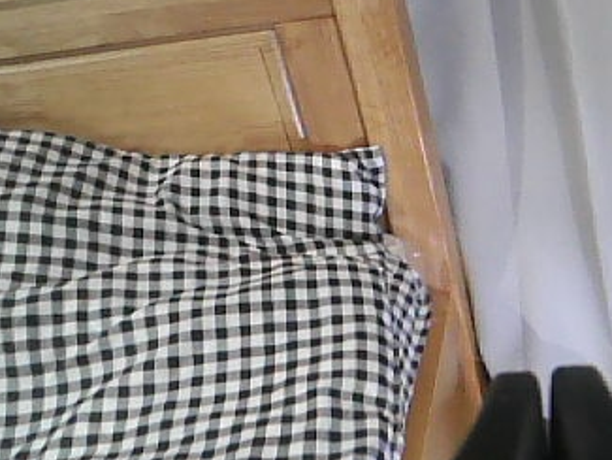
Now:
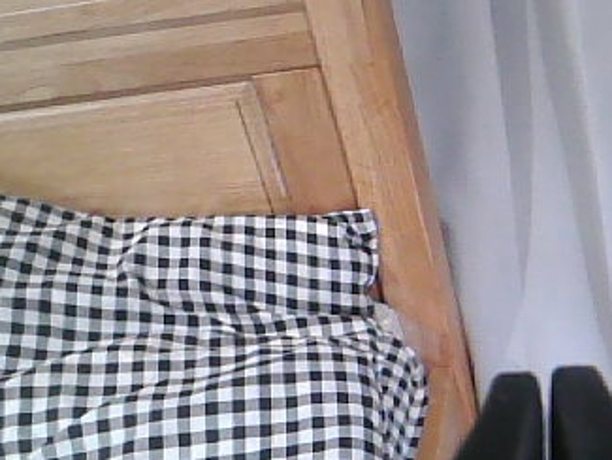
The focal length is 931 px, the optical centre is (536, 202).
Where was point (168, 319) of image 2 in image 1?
[201, 240]
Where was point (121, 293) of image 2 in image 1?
[160, 216]
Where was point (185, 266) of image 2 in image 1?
[215, 195]
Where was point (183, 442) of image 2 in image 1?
[221, 335]
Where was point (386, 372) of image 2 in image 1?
[394, 287]
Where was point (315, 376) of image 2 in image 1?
[333, 283]
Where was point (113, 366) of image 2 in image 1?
[156, 275]
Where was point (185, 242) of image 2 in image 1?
[215, 174]
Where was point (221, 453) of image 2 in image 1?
[253, 345]
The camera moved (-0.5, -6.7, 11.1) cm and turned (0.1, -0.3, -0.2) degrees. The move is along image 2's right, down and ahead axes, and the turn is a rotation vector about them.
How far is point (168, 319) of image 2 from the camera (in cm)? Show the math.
Match in image 1: (201, 240)
Lens distortion: small
With the camera's turn undone = (201, 240) rotated by (-0.1, 0.3, 0.2) degrees = (206, 240)
Shift in y = 240 − 319 = -79 px
Pixels from centre = 240 − 202 = 38 px
Depth = (focal length × move down − pixels from centre × move ahead) ÷ shift = (931 × (-6.7) − 38 × 11.1) ÷ (-79) = (-6237.7 − 421.8) ÷ (-79) = -6659.5 ÷ (-79) = 84.3 cm
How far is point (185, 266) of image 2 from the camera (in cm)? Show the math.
Match in image 1: (215, 195)
Lens distortion: small
With the camera's turn undone = (215, 195) rotated by (-0.1, 0.3, 0.2) degrees = (220, 196)
Shift in y = 196 − 266 = -70 px
Pixels from centre = 196 − 202 = -6 px
Depth = (focal length × move down − pixels from centre × move ahead) ÷ shift = (931 × (-6.7) − (-6) × 11.1) ÷ (-70) = (-6237.7 − (-66.6)) ÷ (-70) = -6171.1 ÷ (-70) = 88.2 cm
